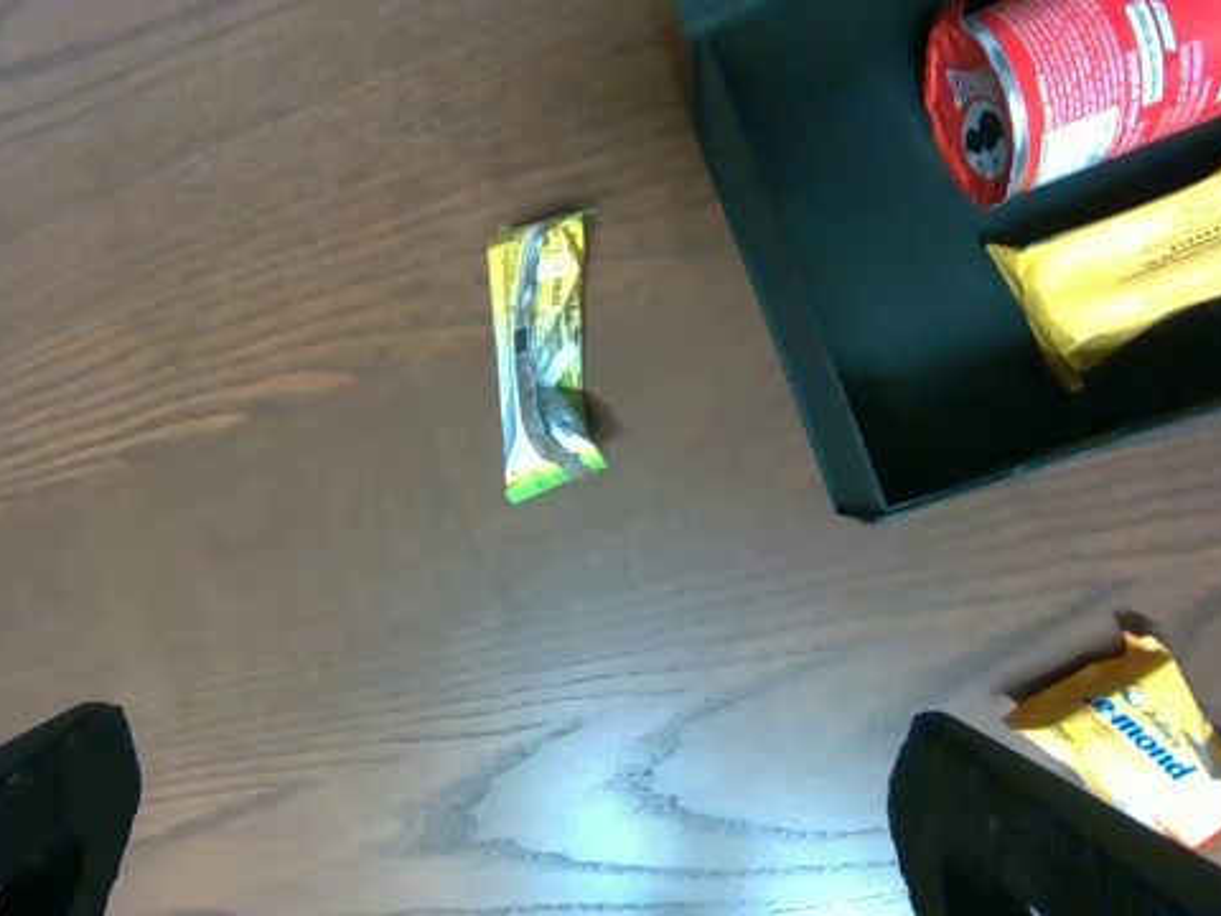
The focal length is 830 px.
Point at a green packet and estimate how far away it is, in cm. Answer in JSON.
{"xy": [538, 253], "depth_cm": 34.8}
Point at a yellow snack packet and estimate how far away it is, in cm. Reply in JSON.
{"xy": [1115, 721], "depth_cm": 29.6}
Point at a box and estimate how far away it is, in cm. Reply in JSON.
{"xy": [939, 410], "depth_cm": 33.4}
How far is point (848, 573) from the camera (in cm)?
34.4
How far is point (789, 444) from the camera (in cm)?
35.2
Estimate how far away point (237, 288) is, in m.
0.419
